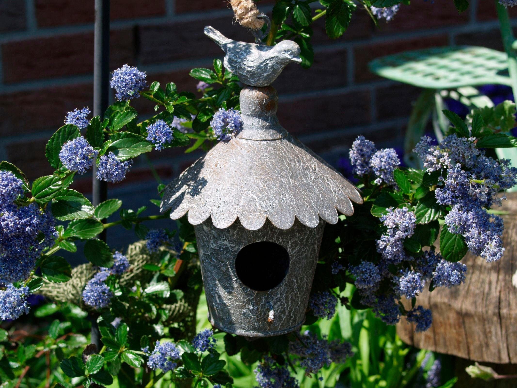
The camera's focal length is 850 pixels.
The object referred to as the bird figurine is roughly 3.1 inches long.
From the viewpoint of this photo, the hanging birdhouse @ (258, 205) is 25.6 inches away.
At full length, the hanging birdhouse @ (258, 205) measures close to 9.2 inches.
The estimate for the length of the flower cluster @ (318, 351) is 2.3 inches.
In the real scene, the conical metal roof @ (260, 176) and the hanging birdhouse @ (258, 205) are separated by 1.0 inches, point to point.
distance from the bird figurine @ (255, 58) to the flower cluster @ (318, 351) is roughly 10.5 inches
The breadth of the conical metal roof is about 5.7 inches.
